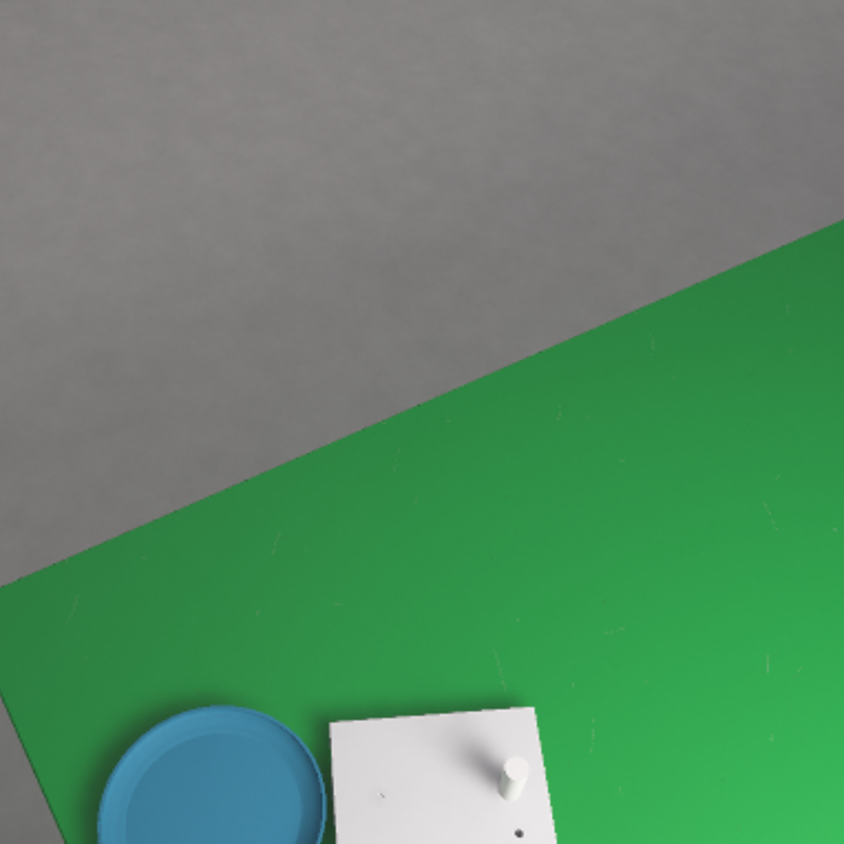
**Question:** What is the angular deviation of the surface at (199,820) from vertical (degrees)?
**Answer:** 90 deg

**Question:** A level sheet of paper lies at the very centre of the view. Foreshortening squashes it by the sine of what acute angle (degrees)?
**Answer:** 53 deg

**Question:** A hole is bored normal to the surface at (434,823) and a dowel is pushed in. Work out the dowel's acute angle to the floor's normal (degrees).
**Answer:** 0 deg

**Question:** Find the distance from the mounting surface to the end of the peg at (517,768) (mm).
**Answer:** 47 millimetres

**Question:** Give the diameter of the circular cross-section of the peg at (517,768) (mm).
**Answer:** 21 millimetres

